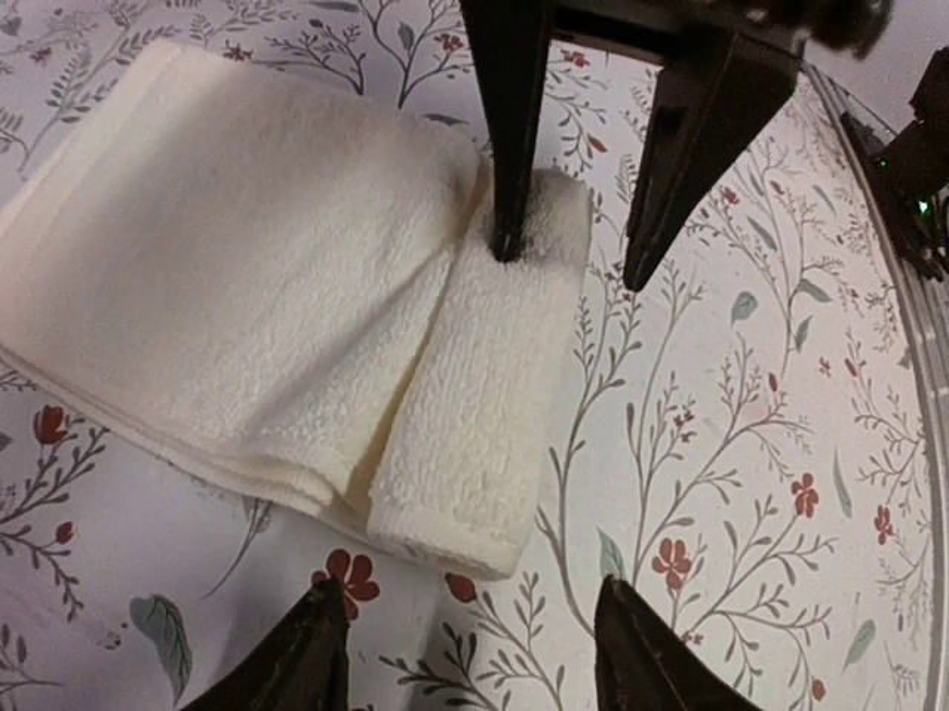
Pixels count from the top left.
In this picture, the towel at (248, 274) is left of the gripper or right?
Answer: I'd say left.
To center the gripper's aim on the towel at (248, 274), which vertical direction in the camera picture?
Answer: Up from the camera's view.
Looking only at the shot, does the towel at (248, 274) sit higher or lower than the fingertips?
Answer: In the shot, the towel at (248, 274) appears higher than the fingertips.
